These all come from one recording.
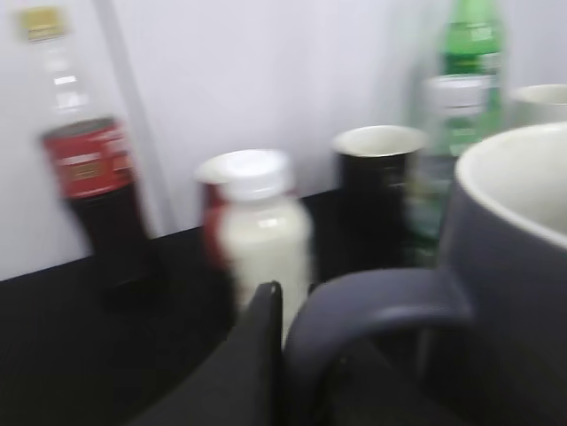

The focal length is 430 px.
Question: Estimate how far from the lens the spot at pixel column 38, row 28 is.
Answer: 287 millimetres

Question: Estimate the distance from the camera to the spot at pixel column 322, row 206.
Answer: 485 millimetres

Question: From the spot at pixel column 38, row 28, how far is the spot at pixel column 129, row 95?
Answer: 126 millimetres

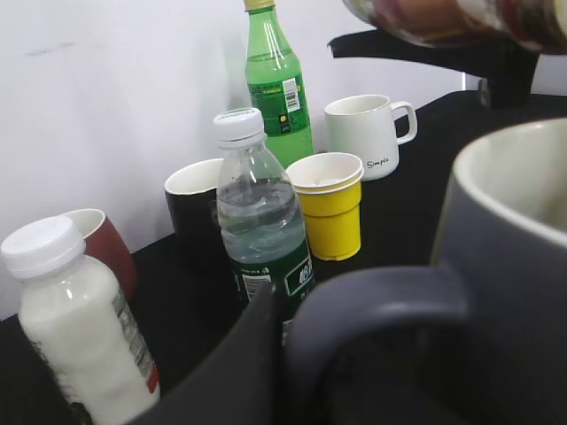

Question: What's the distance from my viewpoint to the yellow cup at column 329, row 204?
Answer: 376 millimetres

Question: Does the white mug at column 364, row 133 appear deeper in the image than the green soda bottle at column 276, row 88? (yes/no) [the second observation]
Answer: Yes

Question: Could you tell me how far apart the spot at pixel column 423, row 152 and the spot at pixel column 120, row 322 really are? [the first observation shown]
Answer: 261 millimetres

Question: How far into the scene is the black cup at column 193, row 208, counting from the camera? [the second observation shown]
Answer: 398 millimetres

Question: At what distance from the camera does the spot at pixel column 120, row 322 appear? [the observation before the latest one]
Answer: 347 millimetres

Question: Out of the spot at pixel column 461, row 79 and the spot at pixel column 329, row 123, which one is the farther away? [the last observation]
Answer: The spot at pixel column 461, row 79

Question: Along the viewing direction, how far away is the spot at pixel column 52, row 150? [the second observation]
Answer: 424 millimetres

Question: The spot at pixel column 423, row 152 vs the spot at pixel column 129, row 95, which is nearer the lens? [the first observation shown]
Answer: The spot at pixel column 423, row 152

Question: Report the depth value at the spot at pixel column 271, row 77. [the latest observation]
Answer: 458 millimetres

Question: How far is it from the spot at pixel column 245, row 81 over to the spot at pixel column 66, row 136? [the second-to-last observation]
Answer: 198 millimetres

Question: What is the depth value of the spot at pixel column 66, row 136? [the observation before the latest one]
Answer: 300 millimetres

